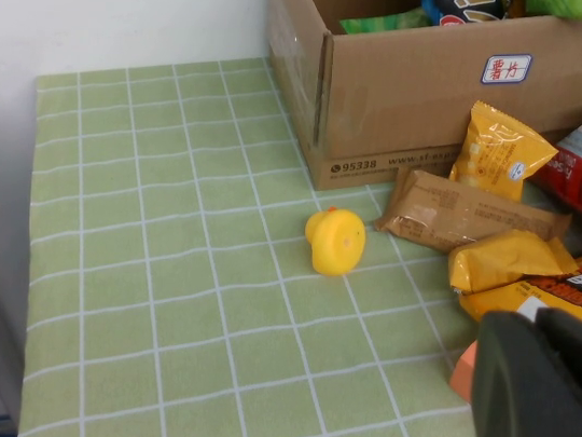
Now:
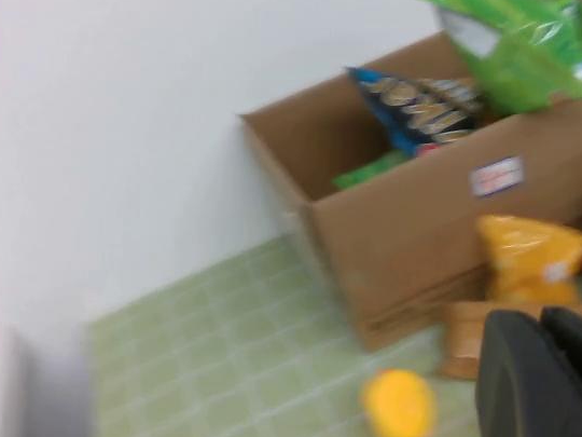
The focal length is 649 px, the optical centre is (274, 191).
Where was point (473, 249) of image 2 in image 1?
[455, 129]
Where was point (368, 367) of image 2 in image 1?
[315, 203]
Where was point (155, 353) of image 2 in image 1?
[108, 126]
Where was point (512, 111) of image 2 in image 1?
[548, 12]
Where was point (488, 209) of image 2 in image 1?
[484, 97]
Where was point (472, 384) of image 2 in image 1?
[405, 245]
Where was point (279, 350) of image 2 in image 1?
[234, 162]
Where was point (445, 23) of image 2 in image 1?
out of view
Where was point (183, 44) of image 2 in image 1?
out of view
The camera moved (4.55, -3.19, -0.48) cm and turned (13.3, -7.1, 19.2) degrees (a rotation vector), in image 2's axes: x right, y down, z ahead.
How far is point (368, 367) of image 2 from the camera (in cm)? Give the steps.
Match in image 1: (315, 203)
Lens distortion: small
Corrected for the turn = (315, 203) rotated by (-13.3, 7.1, -19.2) degrees = (426, 327)
Parallax in x = 426 - 368 = 58 px
Pixels from centre = 426 - 274 = 152 px
Depth = (focal length · move right - pixels from centre · move ahead) / parallax = (649 · 4.55 - 152 · (-0.48)) / 58 = (2952.95 - (-72.96)) / 58 = 3025.91 / 58 = 52.2 cm
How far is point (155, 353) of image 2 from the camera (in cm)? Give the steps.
Match in image 1: (108, 126)
Lens distortion: small
Corrected for the turn = (108, 126) rotated by (-13.3, 7.1, -19.2) degrees = (202, 319)
Parallax in x = 202 - 155 = 47 px
Pixels from centre = 202 - 274 = -72 px
Depth = (focal length · move right - pixels from centre · move ahead) / parallax = (649 · 4.55 - (-72) · (-0.48)) / 47 = (2952.95 - 34.56) / 47 = 2918.39 / 47 = 62.1 cm
